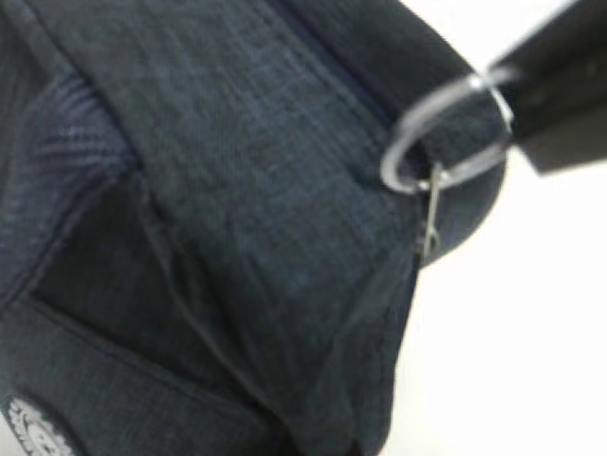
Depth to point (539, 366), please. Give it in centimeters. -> 28.6
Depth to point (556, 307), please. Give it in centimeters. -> 29.3
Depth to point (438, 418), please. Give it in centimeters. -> 28.2
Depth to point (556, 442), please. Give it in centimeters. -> 27.8
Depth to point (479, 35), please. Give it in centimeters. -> 32.7
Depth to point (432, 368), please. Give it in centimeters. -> 28.8
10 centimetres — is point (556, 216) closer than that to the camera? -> Nope
